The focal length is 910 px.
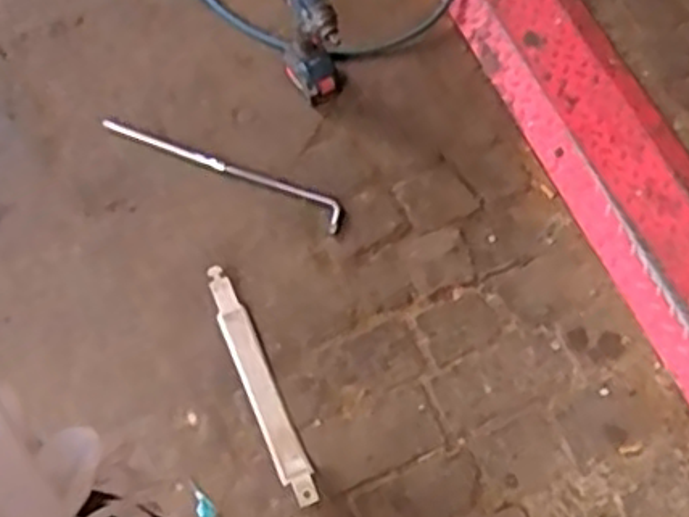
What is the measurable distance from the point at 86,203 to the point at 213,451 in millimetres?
534

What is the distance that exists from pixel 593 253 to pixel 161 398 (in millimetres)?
800

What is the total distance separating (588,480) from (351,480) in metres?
0.388

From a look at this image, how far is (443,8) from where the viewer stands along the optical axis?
73.25 inches

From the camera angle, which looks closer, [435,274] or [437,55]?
[435,274]

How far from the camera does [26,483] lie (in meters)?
0.309

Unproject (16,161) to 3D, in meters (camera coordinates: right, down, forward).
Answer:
(-0.613, -0.182, 1.742)

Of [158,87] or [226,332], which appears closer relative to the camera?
[226,332]

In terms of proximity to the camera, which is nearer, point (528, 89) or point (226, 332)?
point (226, 332)

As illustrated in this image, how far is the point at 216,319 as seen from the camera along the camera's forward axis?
159.6 centimetres

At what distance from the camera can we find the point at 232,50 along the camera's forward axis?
5.791 ft

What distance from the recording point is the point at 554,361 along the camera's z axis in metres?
1.585

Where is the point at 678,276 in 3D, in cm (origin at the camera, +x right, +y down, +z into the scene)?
(59.1, 3.2, 158.2)

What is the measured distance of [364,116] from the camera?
1756 millimetres

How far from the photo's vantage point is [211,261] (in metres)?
1.647

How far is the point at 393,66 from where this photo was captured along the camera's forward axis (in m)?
1.812

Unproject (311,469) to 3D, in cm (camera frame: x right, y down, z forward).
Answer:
(-5.0, 32.9, 143.4)

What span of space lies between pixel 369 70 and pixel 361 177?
23.4cm

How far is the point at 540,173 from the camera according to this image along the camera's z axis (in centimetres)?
170.4

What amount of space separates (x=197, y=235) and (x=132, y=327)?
20.2 cm

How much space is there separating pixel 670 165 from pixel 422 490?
0.759m
